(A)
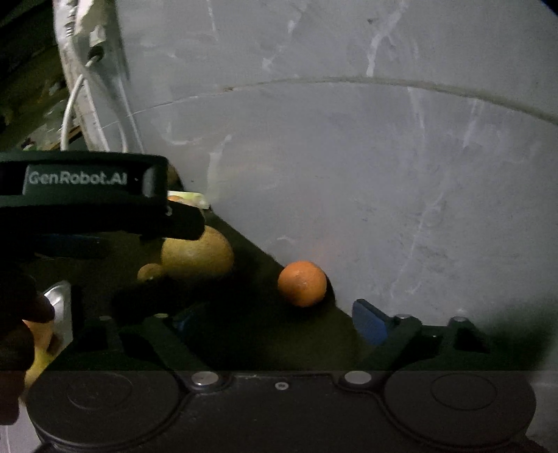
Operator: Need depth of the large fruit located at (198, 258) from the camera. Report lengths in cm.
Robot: ~18.5cm
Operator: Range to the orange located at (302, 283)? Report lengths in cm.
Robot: ~17.0cm
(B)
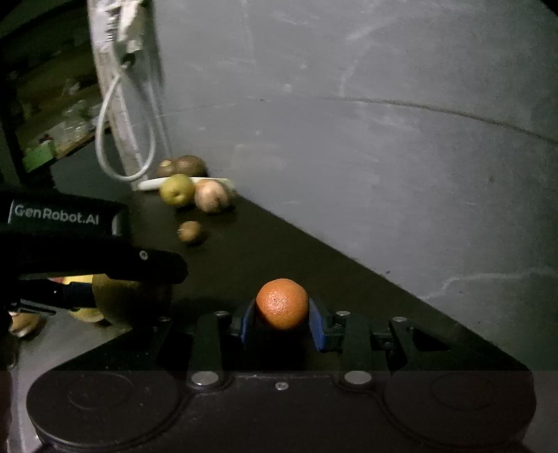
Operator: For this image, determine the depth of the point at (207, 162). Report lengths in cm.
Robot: ~45.5cm
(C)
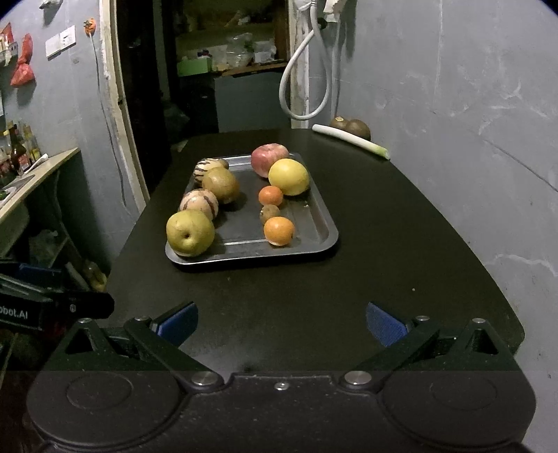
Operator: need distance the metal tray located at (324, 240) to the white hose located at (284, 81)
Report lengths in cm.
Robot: ~64.5cm
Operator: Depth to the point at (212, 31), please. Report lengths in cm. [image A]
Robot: ~12.8cm
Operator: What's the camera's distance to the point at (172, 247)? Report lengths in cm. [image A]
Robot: ~18.2cm
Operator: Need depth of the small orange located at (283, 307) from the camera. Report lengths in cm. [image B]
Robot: ~12.3cm
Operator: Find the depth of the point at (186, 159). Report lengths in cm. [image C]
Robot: ~54.8cm
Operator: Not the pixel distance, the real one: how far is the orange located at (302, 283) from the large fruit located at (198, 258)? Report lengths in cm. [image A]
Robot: ~7.8cm
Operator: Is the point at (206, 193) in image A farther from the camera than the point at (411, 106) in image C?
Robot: No
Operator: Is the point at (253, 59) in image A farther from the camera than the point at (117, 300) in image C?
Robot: No
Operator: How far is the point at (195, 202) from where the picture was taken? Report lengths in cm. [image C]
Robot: ~31.6cm
